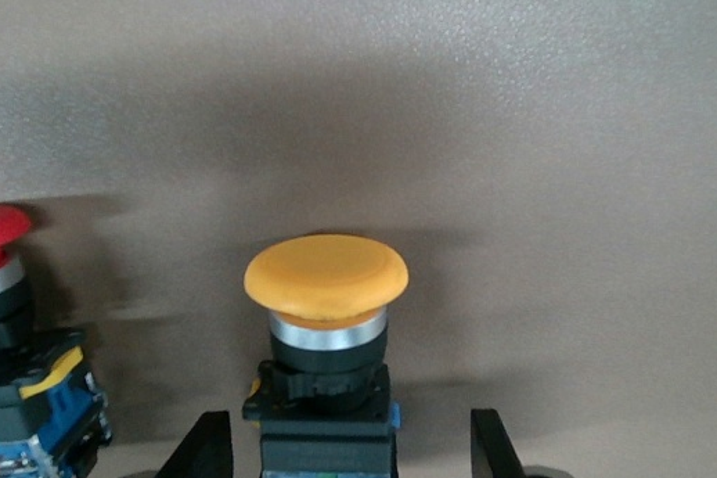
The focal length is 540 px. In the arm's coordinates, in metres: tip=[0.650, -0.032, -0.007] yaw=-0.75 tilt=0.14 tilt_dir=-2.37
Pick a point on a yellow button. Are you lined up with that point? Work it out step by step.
Yellow button: at (328, 281)
Where the gripper would land: (349, 430)
Error right in the picture ≈ -0.002 m
Error up in the picture ≈ 0.057 m
Picture right, in the arm's axes = (cos(yaw), sin(yaw)) = (cos(-0.75), sin(-0.75)) = (0.732, -0.682)
Picture up, in the arm's axes = (-sin(yaw), cos(yaw)) = (0.682, 0.732)
Move = error right * picture right + error up * picture up = -0.002 * (0.732, -0.682) + 0.057 * (0.682, 0.732) = (0.037, 0.043) m
New position = tip + move = (0.650, -0.032) + (0.037, 0.043) = (0.687, 0.011) m
Length of the move = sqrt(0.037^2 + 0.043^2) = 0.057 m
Lined up (within 0.02 m)? 0.057 >= 0.02, so no
